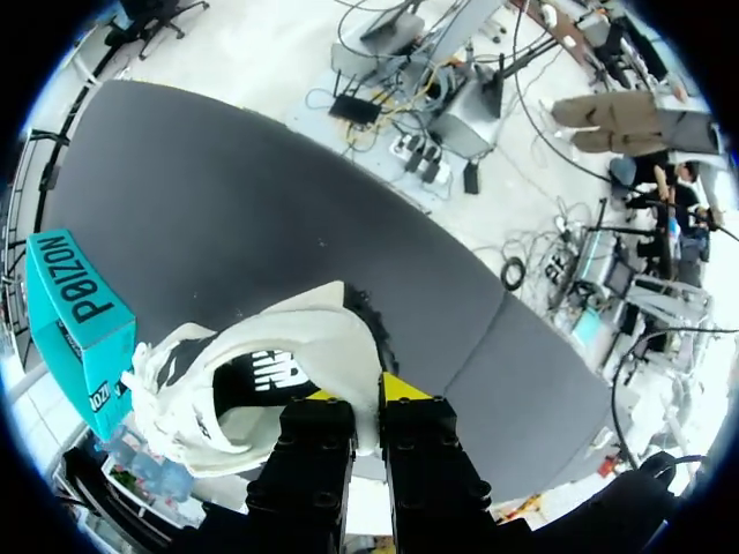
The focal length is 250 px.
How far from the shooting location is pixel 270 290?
327 mm

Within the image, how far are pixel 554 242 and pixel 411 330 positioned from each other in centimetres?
147.7

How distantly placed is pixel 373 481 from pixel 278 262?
1.271 feet

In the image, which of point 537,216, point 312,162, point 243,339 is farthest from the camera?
point 537,216

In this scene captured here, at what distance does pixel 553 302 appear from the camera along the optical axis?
1.317m

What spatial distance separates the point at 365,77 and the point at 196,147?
0.844 meters

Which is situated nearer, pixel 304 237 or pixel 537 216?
pixel 304 237

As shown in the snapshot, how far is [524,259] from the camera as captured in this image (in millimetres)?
1231

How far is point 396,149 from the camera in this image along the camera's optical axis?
0.897 metres

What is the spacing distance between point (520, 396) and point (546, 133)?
168.3cm

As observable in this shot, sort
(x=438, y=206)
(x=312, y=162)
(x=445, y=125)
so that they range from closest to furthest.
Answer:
1. (x=312, y=162)
2. (x=445, y=125)
3. (x=438, y=206)

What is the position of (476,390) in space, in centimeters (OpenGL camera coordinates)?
(21.1, -21.4, -41.9)

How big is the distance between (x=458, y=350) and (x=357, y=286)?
21.0 centimetres

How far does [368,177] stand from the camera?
1.042 ft

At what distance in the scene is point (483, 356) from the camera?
1.326ft

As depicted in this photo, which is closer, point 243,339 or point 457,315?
point 243,339

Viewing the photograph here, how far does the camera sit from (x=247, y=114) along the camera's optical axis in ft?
0.881

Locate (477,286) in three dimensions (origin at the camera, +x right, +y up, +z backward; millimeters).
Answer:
(176, -6, -374)

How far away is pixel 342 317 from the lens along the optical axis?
114 mm

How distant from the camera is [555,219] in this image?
1.215m

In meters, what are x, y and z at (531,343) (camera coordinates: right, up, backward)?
(0.341, -0.127, -0.423)

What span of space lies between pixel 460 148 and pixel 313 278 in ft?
3.063

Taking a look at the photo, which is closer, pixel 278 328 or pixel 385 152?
pixel 278 328
